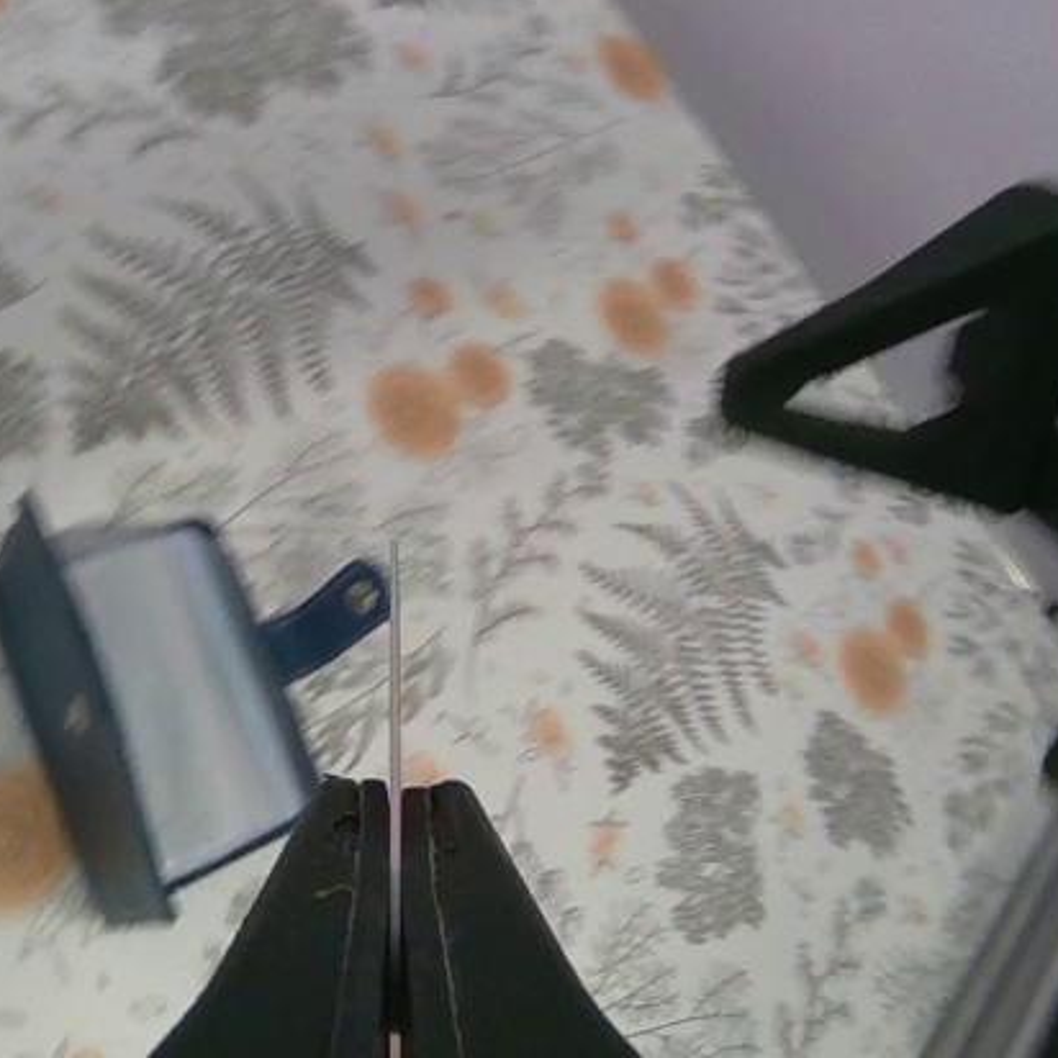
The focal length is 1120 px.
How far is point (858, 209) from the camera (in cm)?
66.2
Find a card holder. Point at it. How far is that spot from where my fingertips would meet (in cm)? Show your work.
Where the fingertips would meet: at (398, 840), depth: about 9.5 cm
Card holder: at (150, 666), depth: about 33.6 cm
Ahead = object depth - fingertip depth = 33.6 - 9.5 = 24.1 cm
Right of the fingertips: about -7.0 cm
Down from the fingertips: about 3.4 cm
Distance = sqrt(ahead^2 + right^2 + down^2) = sqrt(24.1^2 + (-7.0)^2 + 3.4^2) = 25.3 cm
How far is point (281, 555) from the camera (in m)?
0.385
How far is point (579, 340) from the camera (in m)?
0.504
